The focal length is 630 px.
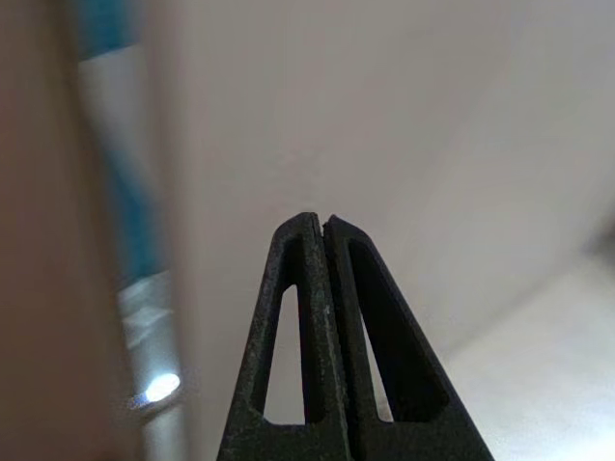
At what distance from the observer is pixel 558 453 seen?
38.01 inches

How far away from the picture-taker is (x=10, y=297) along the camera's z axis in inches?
22.95

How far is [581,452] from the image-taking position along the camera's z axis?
0.971 metres

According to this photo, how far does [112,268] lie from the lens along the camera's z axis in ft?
2.040

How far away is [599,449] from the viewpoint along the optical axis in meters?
0.977

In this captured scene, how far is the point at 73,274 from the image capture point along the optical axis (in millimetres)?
606
